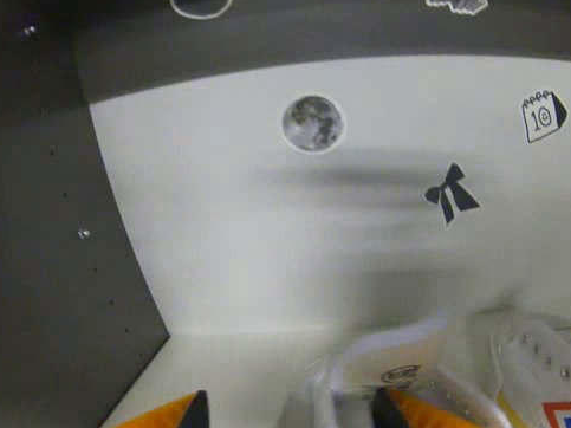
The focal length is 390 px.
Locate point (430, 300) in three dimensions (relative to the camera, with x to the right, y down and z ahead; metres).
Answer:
(0.124, 0.084, 0.298)

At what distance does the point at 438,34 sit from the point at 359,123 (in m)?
0.09

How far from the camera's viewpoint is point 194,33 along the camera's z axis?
20.9cm

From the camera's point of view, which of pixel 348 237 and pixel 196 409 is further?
pixel 348 237

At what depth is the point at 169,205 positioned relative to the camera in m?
0.27

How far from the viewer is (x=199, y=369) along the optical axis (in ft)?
0.91

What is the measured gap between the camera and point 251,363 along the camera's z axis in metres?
0.28

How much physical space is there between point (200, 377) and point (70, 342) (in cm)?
11.4

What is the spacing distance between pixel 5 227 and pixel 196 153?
0.444 ft

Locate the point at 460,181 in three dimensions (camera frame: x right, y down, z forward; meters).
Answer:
(0.124, -0.027, 0.248)

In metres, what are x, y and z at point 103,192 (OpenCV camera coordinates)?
(-0.132, -0.019, 0.251)

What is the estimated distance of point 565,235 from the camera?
0.26 m

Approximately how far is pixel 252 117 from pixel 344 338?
216 mm

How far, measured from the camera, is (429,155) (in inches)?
9.48

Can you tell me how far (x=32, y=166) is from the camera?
0.18m

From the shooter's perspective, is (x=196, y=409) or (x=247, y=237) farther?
(x=247, y=237)

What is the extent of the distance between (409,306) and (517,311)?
0.371 feet

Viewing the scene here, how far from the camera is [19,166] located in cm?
16.8

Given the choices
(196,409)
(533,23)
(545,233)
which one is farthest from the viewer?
(545,233)

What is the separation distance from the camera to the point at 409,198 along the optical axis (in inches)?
10.10

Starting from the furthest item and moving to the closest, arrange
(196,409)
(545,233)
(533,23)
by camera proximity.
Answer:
1. (545,233)
2. (533,23)
3. (196,409)

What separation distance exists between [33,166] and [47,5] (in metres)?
0.12
